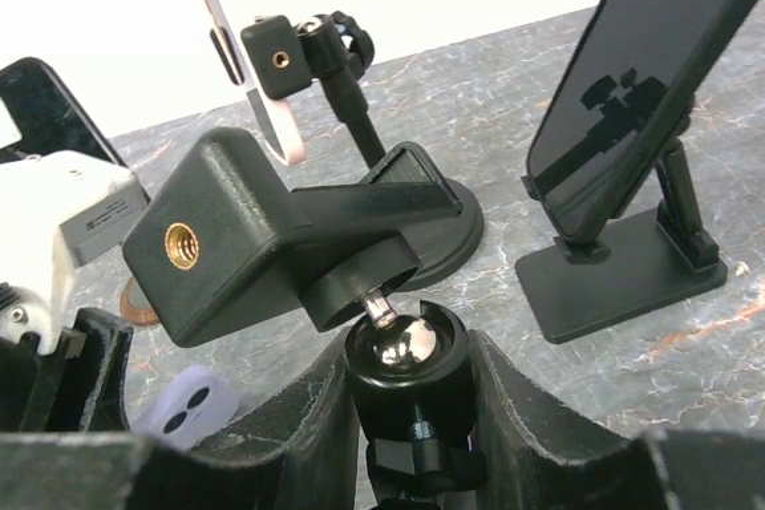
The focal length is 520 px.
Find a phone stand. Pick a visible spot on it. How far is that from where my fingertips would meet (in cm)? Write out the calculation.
Where the fingertips would meet: at (415, 341), depth ≈ 14.9 cm
Phone stand: at (654, 259), depth ≈ 32.2 cm
Forward = object depth - fingertip depth = 32.2 - 14.9 = 17.3 cm
Right of the fingertips ≈ 14.6 cm
Down from the fingertips ≈ -2.6 cm
Straight-line distance = √(forward² + right² + down²) = √(17.3² + 14.6² + (-2.6)²) = 22.8 cm
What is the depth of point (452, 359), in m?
0.109
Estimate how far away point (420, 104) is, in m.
0.541
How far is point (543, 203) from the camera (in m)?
0.286
